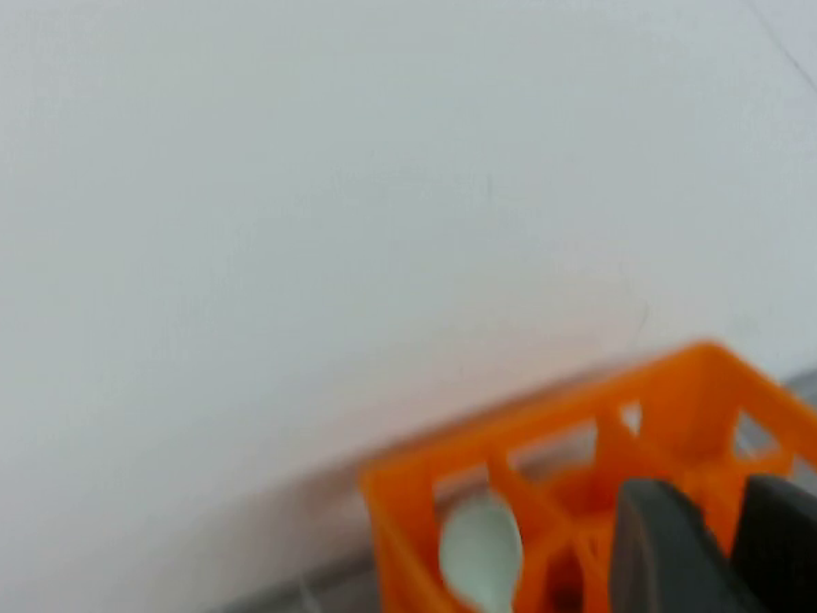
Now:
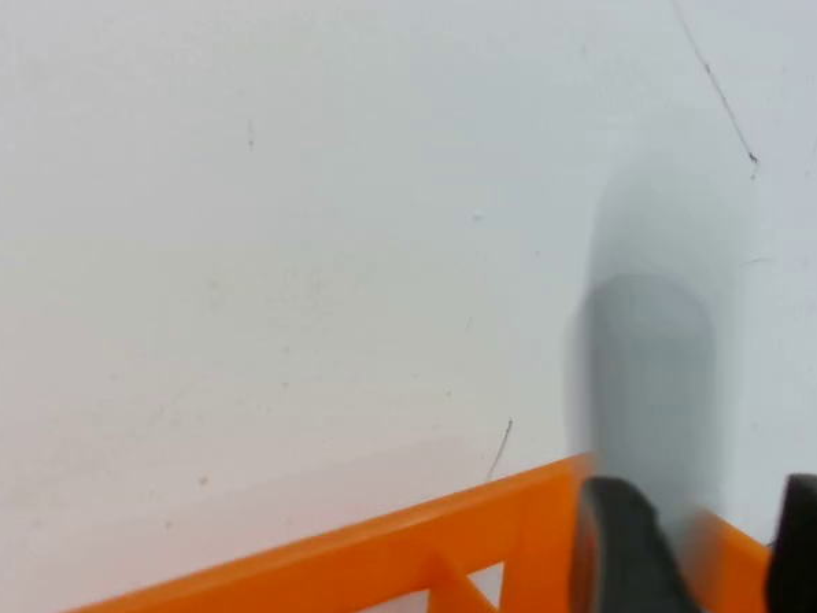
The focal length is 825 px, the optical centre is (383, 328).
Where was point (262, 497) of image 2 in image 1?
[486, 370]
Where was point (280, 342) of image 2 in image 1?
[495, 282]
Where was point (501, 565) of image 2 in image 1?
[642, 404]
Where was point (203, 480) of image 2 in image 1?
[452, 366]
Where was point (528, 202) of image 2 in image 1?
[661, 160]
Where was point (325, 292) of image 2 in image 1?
[522, 249]
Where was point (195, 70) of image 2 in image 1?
[445, 146]
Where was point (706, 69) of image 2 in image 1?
[804, 32]
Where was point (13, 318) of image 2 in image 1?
[353, 299]
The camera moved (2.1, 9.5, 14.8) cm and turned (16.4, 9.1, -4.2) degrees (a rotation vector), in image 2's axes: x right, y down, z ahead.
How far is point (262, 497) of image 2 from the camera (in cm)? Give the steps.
In image 1: (486, 370)
Lens distortion: small
Corrected for the turn = (486, 370) rotated by (-16.4, -9.1, 4.2) degrees = (343, 619)
Parallax in y = 619 − 497 = 122 px
Pixels from centre = 619 − 328 = 291 px
Depth = (focal length × move down − pixels from centre × move ahead) ÷ parallax = (825 × 9.5 − 291 × 14.8) ÷ 122 = (7837.5 − 4306.8) ÷ 122 = 3530.7 ÷ 122 = 28.9 cm
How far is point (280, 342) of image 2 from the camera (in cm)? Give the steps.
In image 1: (495, 282)
Lens distortion: small
Corrected for the turn = (495, 282) rotated by (-16.4, -9.1, 4.2) degrees = (358, 525)
Parallax in y = 525 − 342 = 183 px
Pixels from centre = 525 − 328 = 197 px
Depth = (focal length × move down − pixels from centre × move ahead) ÷ parallax = (825 × 9.5 − 197 × 14.8) ÷ 183 = (7837.5 − 2915.6) ÷ 183 = 4921.9 ÷ 183 = 26.9 cm
